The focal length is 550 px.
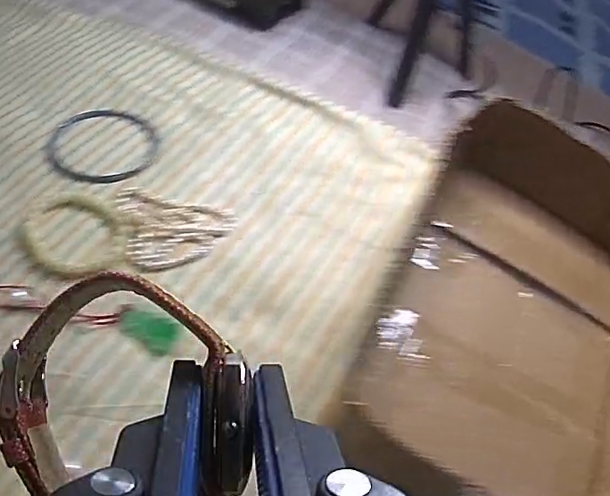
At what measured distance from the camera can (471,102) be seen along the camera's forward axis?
1.521 ft

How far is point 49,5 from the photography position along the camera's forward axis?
406 millimetres

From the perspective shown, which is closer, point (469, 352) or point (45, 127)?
point (469, 352)

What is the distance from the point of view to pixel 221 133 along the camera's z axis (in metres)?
0.362

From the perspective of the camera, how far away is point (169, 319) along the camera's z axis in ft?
0.885

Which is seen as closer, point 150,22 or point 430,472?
point 430,472

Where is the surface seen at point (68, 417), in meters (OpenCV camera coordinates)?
(-0.107, 0.080, 0.228)

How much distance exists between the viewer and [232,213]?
1.057ft

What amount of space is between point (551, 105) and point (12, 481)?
1.773 feet

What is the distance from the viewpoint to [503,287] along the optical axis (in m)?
0.330

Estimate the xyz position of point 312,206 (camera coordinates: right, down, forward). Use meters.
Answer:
(0.005, -0.026, 0.340)

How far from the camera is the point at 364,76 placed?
449 mm

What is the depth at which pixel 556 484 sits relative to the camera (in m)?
0.254

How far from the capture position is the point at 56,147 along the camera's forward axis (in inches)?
12.73

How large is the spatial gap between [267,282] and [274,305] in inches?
0.58

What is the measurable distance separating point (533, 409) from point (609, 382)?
0.071 metres

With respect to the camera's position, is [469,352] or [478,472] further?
[469,352]

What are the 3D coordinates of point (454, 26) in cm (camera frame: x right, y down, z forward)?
(17.2, -24.0, 55.7)

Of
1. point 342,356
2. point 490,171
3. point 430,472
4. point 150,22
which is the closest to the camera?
point 430,472

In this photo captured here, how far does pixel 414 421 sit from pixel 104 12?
1.339 feet

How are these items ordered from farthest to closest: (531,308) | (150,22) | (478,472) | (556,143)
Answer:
(150,22)
(556,143)
(531,308)
(478,472)

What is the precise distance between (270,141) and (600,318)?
0.257 meters

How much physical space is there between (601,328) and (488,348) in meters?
0.099
